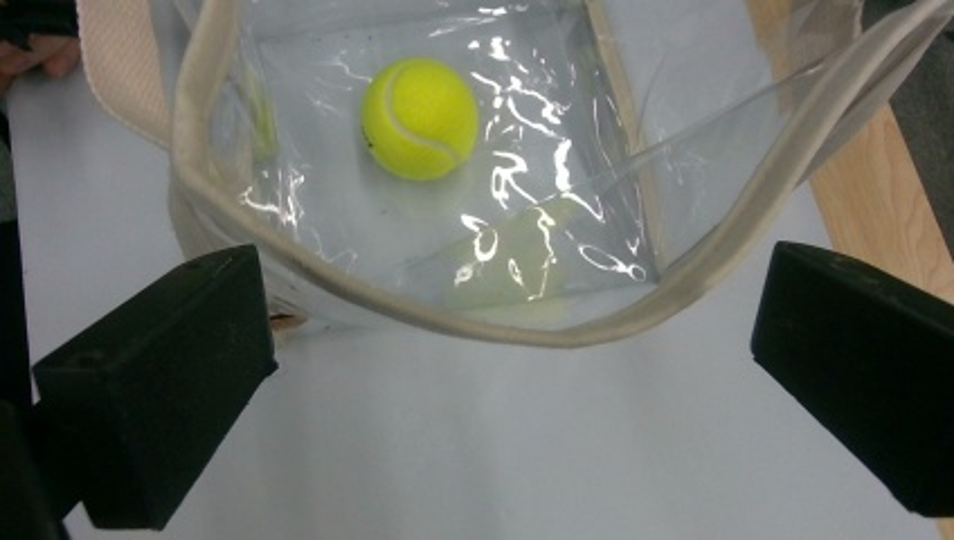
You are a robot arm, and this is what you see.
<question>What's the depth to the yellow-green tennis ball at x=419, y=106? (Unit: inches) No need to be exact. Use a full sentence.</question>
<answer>The yellow-green tennis ball at x=419, y=106 is at a depth of 10 in.</answer>
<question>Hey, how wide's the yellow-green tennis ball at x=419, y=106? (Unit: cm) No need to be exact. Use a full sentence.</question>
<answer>To fit around the yellow-green tennis ball at x=419, y=106, the fingers should spread 6 cm.</answer>
